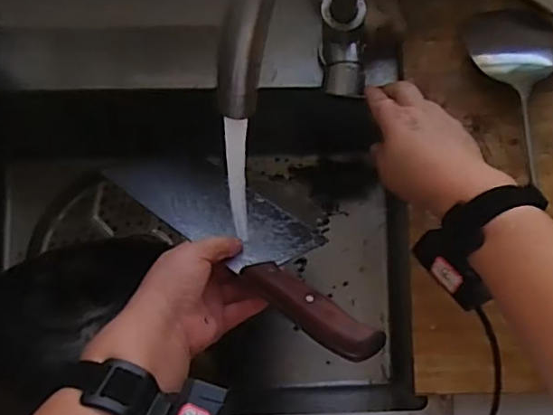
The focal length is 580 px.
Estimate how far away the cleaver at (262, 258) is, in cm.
52.2
